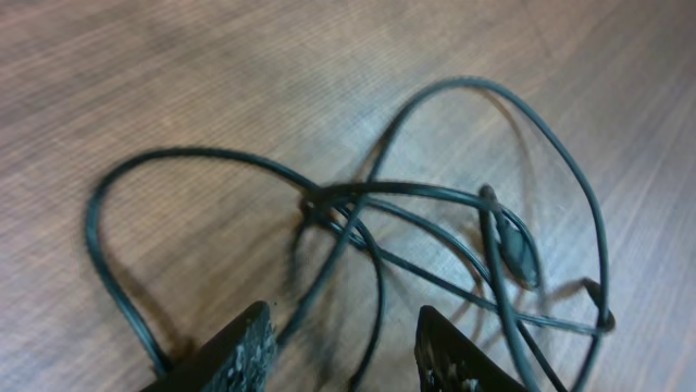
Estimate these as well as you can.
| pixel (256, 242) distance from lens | 12.8 cm |
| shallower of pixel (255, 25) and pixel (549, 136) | pixel (255, 25) |
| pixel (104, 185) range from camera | 10.9 cm |
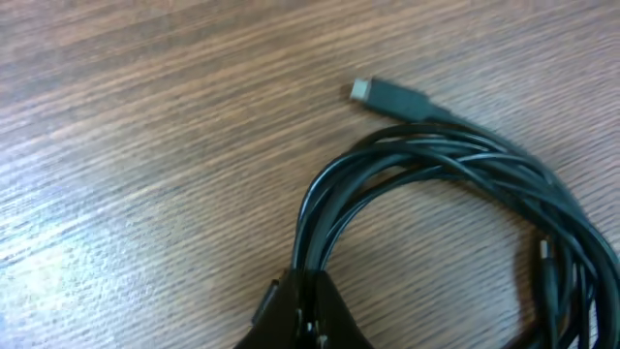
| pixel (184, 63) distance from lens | 11.5 cm |
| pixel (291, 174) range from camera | 11.8 cm |
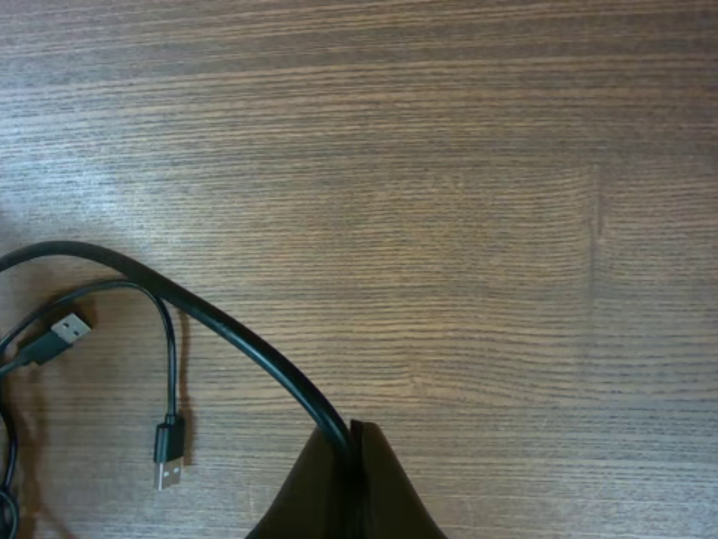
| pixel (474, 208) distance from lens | 20.7 cm |
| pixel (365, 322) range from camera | 21.5 cm |
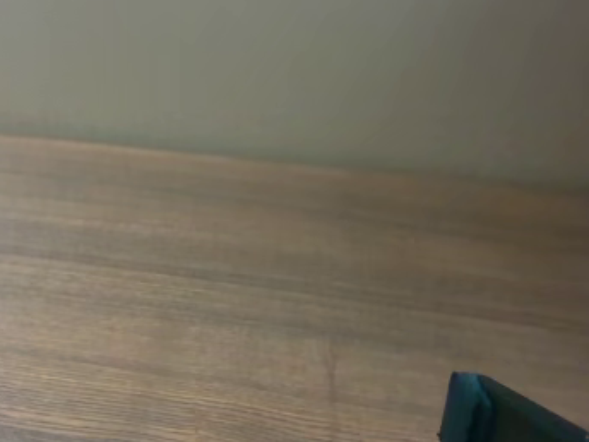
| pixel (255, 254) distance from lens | 45.9 cm |
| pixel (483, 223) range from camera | 56.7 cm |
